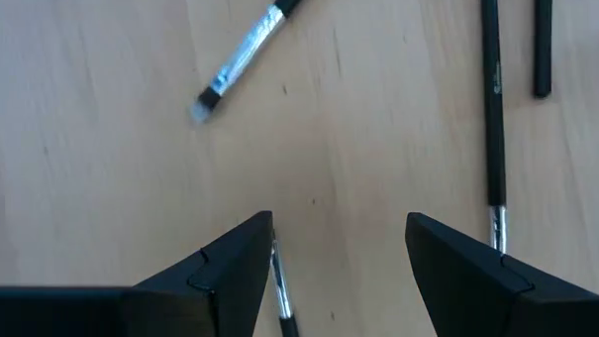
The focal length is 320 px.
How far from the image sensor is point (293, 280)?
5.12 inches

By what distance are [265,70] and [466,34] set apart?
82 millimetres

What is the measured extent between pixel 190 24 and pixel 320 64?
0.057 metres

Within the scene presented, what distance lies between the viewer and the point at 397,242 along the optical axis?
0.127m

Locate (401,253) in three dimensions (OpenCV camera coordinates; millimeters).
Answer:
(41, 34, 127)

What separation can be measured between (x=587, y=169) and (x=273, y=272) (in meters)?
0.131

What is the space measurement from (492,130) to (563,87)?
3.4 cm

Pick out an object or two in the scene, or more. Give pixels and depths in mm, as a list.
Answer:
- thin brush (282, 300): 129 mm

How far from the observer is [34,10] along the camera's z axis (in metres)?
0.139

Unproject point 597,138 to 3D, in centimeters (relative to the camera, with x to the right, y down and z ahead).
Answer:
(11.8, -1.2, 12.2)

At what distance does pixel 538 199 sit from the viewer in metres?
0.123

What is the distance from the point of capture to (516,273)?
0.064m

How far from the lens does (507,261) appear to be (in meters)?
0.069

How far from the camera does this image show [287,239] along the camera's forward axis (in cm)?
13.1

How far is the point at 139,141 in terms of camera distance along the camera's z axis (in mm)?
135
